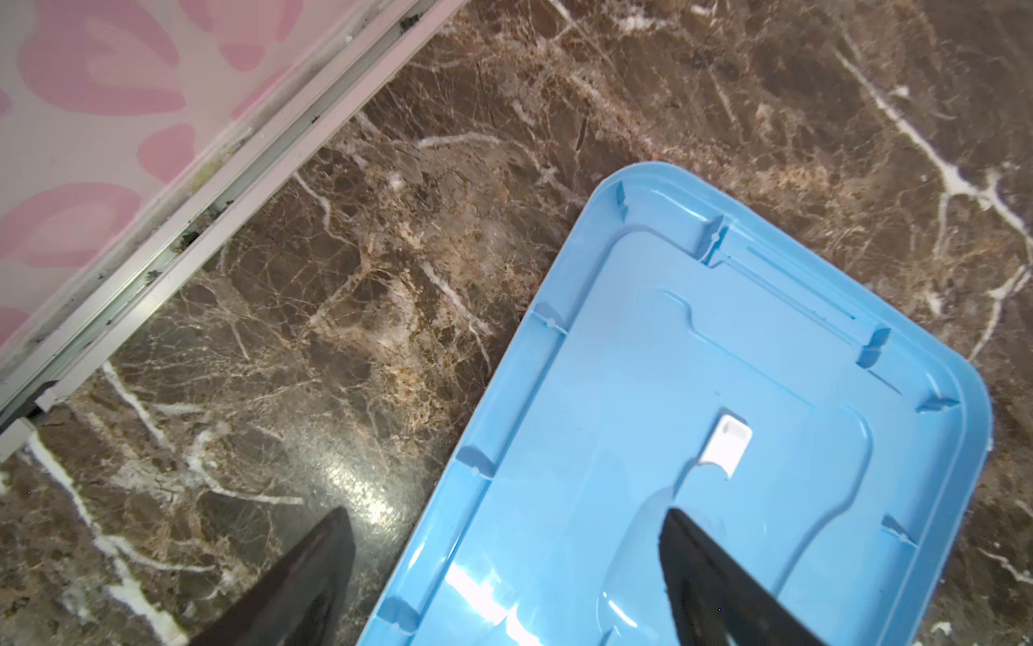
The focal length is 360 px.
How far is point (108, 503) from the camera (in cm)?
16.5
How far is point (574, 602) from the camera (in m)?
0.180
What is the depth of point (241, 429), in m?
0.171
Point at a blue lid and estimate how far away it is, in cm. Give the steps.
Position in the image: (727, 335)
Endpoints: (487, 391), (923, 614)
Size in the image = √((923 - 487)² + (614 - 391)²) = 490 px
True size ≈ 25.4 cm
Distance = focal length × true size / size in the image = 360 × 25.4 / 490 = 18.7 cm
